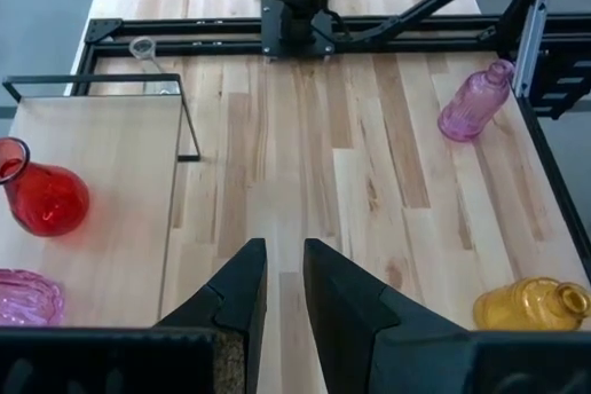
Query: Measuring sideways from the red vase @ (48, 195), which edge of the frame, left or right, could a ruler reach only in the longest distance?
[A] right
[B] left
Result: A
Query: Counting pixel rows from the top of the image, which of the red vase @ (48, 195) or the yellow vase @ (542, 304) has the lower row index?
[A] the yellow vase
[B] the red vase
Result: B
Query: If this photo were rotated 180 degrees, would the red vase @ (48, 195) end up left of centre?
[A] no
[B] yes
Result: A
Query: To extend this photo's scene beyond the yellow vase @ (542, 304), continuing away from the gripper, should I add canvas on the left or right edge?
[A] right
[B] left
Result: A
